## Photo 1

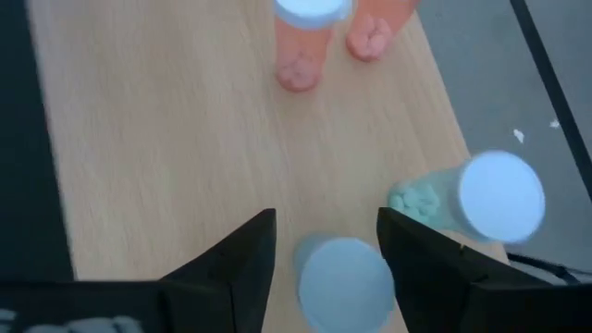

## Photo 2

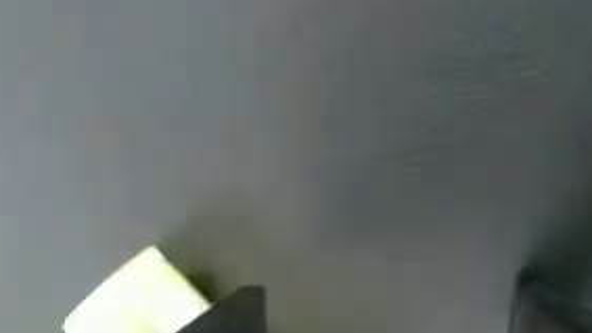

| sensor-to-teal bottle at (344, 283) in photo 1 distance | 7.6cm |
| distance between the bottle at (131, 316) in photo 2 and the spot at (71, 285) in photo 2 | 3.6cm |
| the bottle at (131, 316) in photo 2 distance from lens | 11.6cm |
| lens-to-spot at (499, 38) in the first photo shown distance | 130.9cm |
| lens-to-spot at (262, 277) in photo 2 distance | 12.4cm |
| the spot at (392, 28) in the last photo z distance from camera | 9.6cm |
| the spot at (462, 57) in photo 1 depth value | 128.1cm |
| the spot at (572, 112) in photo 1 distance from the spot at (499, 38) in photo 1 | 44.1cm |
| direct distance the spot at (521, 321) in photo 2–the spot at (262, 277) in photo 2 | 4.7cm |
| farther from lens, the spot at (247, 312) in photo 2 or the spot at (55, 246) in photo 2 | the spot at (55, 246) in photo 2 |
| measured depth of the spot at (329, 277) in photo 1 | 7.6cm |
